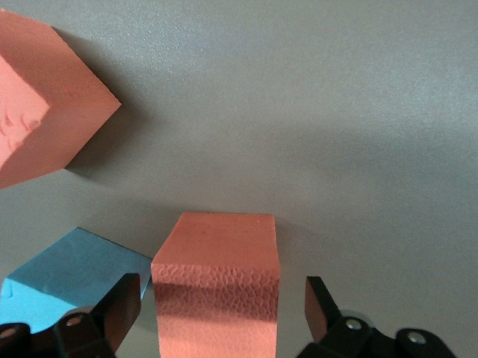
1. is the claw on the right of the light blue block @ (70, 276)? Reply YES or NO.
YES
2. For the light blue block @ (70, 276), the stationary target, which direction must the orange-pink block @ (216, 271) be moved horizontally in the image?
left
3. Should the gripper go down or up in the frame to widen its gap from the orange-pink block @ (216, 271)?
down
